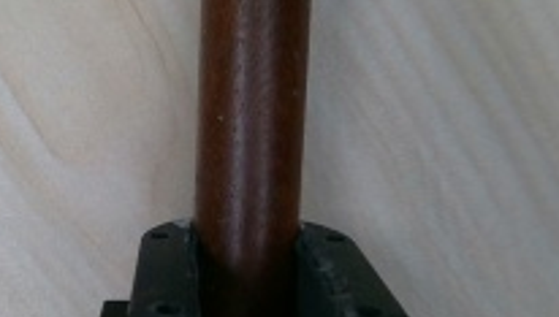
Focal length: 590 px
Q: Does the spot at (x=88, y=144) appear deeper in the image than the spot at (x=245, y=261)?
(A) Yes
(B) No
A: (A)
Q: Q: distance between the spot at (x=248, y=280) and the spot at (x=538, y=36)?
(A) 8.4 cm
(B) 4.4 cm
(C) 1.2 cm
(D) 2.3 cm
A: (A)
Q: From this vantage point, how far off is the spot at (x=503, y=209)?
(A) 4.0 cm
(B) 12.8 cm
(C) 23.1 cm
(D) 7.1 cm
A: (B)
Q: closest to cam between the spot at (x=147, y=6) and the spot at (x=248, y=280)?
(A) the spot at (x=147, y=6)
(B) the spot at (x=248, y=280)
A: (B)
